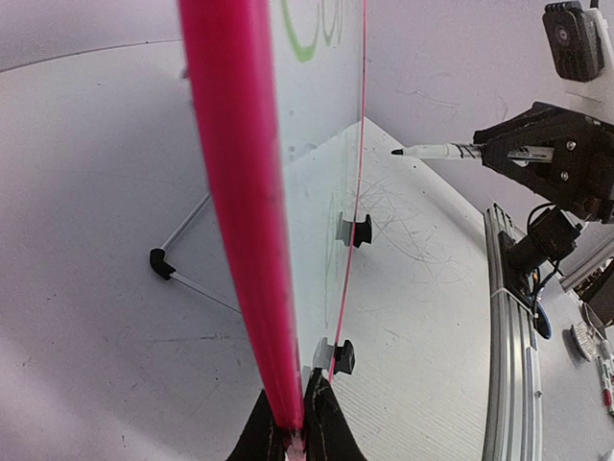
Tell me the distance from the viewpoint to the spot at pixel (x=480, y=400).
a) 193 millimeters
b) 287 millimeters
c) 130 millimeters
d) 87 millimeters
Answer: b
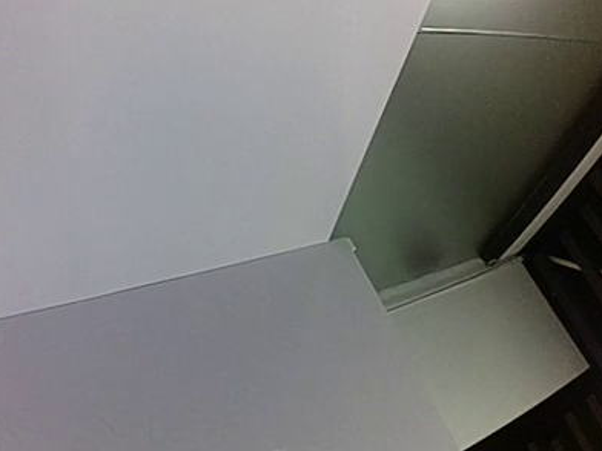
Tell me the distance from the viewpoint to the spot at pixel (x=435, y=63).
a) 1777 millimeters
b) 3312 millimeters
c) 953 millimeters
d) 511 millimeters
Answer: c
